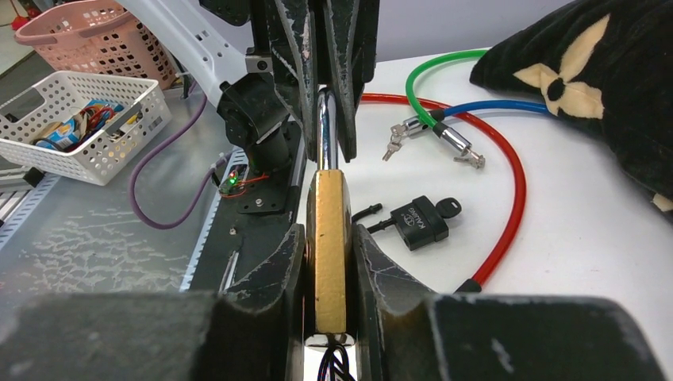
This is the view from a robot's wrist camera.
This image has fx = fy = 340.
Input: Estimate the distance between the camera and the point at <28, 79>.
Output: The depth is 300 cm.
Input: Is the point at <488, 275> at less than 70 cm from the camera?
Output: yep
Input: is the point at <459, 105> further away than 30 cm from cam
Output: yep
Input: Quick one: depth of the point at <524, 225>?
Output: About 39 cm from the camera.
Input: Distance of the point at <552, 178> from the lens?
Output: The camera is 43 cm from the point at <552, 178>.
Input: what is distance between the point at <459, 105> and the point at <552, 178>
Output: ~17 cm
Input: What is the distance between the camera and the point at <263, 239>?
Output: Roughly 44 cm.
Input: what's the real distance the point at <263, 239> to the point at <42, 282>
Output: It comes to 31 cm.
